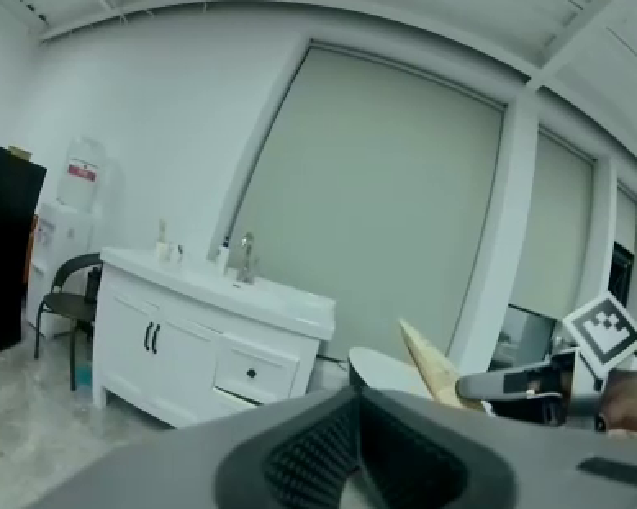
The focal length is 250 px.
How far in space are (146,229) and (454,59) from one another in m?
2.38

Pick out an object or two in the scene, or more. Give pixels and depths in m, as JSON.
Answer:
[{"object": "packet", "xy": [433, 362], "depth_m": 0.259}]

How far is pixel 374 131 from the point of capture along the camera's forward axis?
1532mm

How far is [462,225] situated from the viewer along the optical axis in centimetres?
144.6

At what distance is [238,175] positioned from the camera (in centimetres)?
146.5

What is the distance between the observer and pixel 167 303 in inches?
35.17

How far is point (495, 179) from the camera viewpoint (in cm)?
142.8

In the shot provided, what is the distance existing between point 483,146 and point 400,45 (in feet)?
3.15

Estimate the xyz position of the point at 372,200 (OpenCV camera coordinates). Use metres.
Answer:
(0.331, -0.342, 1.498)

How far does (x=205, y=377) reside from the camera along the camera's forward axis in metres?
0.86

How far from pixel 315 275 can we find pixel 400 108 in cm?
129.2

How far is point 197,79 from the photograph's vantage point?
1504 millimetres

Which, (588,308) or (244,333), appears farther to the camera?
(244,333)

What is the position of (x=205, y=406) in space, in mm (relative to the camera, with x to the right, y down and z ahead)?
(-463, 586, 854)

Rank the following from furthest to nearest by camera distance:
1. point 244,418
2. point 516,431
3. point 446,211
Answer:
1. point 446,211
2. point 244,418
3. point 516,431

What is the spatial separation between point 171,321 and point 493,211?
1862 mm

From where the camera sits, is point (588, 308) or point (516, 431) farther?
point (588, 308)

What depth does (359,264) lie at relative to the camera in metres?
1.48
